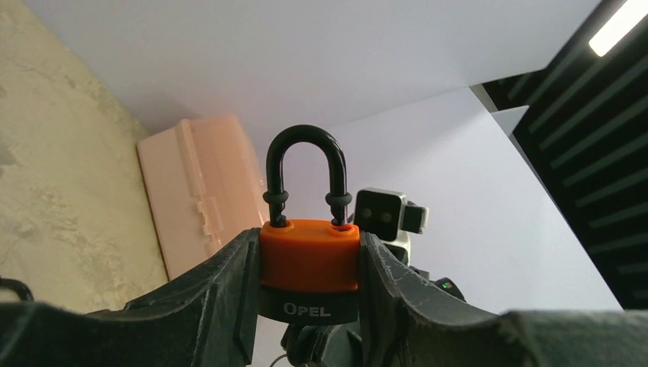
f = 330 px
Question: camera to the point at column 110, row 47 distance pls
Use cm.
Answer: 56.4 cm

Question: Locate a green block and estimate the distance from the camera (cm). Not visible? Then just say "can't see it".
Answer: can't see it

Question: What's the depth to the orange padlock (cm)? Not visible? Then just say "can't see it".
Answer: 12.6 cm

